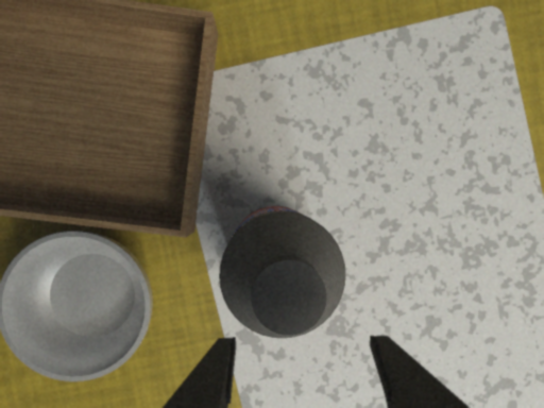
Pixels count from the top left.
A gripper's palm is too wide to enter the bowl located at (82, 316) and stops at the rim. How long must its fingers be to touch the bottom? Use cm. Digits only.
2.8
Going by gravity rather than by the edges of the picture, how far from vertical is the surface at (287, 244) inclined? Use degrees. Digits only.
35
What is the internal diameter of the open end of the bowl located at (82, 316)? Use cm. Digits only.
9.0
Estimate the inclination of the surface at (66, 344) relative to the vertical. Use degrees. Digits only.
43
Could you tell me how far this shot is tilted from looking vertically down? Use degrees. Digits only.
3
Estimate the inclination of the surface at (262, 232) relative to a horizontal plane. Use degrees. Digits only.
55
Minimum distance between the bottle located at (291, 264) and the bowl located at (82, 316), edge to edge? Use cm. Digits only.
5.4
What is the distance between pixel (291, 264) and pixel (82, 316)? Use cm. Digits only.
19.9
